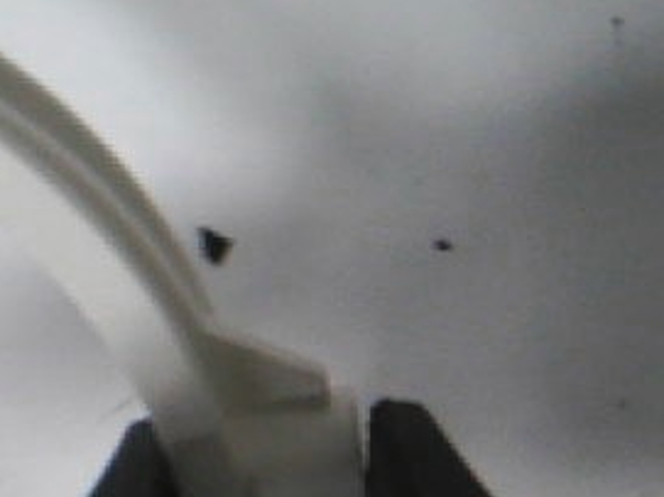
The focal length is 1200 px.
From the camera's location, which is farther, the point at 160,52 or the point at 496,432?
the point at 496,432

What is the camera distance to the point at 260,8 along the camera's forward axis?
6.04 inches

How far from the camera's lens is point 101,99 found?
15.7 centimetres

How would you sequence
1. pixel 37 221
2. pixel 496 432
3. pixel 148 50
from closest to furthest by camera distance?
pixel 37 221 < pixel 148 50 < pixel 496 432

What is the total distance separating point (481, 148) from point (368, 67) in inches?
0.74

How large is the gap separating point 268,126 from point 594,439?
0.07 meters

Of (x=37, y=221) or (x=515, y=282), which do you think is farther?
(x=515, y=282)

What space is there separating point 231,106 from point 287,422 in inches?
2.33

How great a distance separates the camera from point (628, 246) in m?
0.17

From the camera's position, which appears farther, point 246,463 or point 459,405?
point 459,405

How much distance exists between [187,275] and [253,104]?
0.03 meters

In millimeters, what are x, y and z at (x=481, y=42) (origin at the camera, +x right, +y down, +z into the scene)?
(19, -27, 156)

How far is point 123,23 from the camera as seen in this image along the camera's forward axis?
0.15 metres

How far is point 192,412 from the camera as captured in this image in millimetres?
106

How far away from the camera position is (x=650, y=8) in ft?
0.51

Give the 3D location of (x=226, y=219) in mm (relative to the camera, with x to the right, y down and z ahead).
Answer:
(-14, -4, 163)

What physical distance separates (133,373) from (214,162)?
59 mm

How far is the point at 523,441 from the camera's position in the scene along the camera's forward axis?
0.18 metres

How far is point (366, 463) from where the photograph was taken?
0.11 m

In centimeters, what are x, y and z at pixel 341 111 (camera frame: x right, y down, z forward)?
(0.1, -1.8, 15.8)

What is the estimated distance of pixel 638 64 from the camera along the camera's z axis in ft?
0.52

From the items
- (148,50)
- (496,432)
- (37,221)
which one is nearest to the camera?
(37,221)

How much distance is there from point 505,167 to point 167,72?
4.7 centimetres
